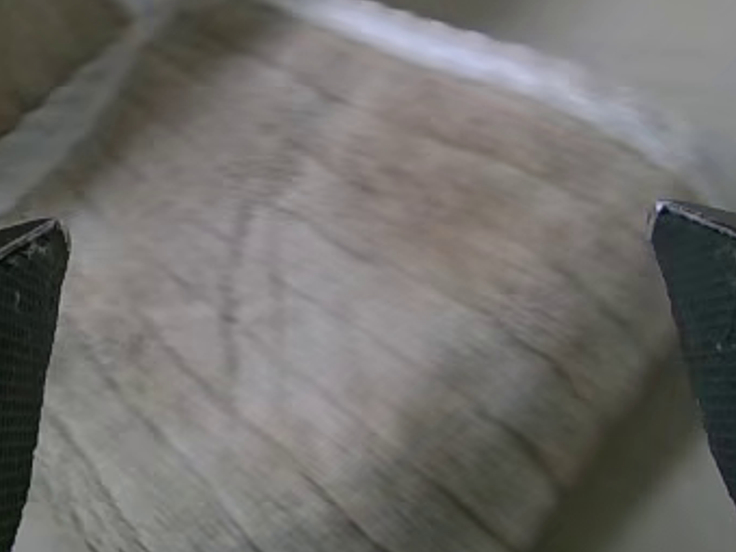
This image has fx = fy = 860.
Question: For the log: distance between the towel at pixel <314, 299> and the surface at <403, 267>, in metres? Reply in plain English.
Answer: About 0.018 m.

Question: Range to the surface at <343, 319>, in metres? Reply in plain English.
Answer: Its depth is about 0.158 m.

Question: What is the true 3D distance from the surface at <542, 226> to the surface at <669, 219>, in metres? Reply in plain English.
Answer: approx 0.058 m

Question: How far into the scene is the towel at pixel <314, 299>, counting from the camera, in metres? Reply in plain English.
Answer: Estimated at 0.162 m.

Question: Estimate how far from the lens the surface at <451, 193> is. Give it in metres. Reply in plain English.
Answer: It's roughly 0.167 m from the lens.

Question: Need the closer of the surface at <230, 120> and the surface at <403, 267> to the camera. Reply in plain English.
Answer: The surface at <403, 267>.

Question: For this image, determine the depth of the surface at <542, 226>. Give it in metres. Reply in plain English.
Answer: 0.158 m.

